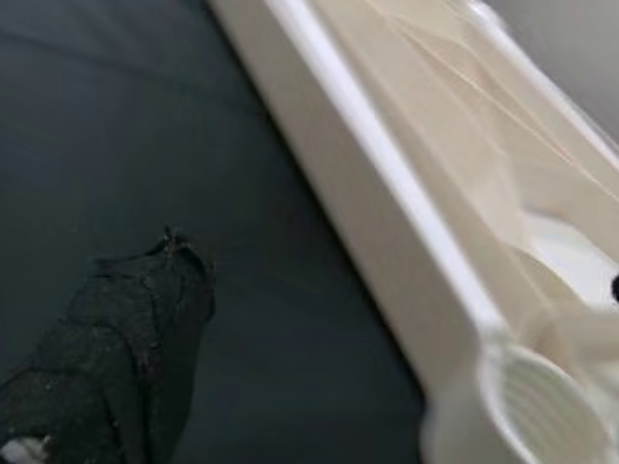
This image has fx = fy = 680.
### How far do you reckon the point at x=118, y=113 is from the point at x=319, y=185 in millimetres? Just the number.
94

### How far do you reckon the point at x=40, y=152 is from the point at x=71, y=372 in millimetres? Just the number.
202

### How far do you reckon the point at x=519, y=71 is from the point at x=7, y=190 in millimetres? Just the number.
531

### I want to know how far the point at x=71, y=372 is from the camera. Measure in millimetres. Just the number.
69

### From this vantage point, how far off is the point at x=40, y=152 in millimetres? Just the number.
251

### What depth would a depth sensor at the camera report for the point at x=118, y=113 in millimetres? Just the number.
293

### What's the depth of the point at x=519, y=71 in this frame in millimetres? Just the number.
640

